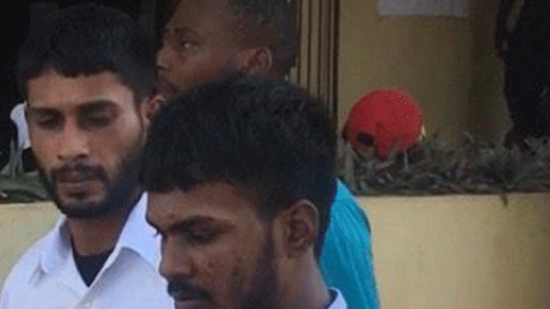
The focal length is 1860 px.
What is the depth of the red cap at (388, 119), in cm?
514.5
